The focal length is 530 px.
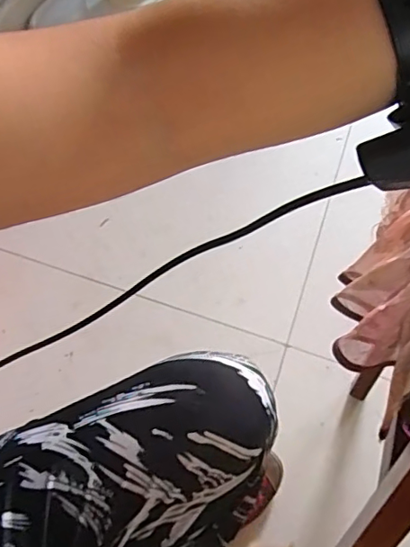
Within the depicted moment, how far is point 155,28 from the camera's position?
7.65 inches

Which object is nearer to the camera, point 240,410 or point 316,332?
point 240,410

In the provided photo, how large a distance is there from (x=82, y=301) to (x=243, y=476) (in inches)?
21.78

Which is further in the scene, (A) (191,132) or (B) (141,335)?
(B) (141,335)

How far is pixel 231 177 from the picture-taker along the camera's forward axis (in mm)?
982

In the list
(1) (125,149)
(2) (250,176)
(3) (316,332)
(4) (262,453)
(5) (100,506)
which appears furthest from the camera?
(2) (250,176)

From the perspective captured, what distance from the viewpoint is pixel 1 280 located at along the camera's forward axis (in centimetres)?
96.3

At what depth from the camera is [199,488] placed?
45.9cm

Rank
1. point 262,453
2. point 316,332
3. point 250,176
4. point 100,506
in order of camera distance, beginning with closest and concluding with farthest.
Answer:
point 100,506, point 262,453, point 316,332, point 250,176

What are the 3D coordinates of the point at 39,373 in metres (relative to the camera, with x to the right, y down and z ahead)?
(-0.278, 0.163, 0.911)

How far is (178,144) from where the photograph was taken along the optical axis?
22.0cm

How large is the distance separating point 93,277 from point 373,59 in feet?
2.70

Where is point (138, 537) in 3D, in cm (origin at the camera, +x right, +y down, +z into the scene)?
(-5.3, 21.1, 45.4)

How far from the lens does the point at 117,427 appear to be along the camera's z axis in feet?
1.49

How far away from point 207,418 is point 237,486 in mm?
81

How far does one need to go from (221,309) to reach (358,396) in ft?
0.85

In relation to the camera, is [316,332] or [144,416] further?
[316,332]

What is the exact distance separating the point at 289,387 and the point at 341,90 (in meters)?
0.71

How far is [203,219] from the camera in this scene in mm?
973

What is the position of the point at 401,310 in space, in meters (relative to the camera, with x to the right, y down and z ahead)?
(0.166, 0.029, 0.445)

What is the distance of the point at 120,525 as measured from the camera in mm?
449

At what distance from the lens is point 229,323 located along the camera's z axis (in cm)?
91.5

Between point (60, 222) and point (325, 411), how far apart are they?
0.57 metres
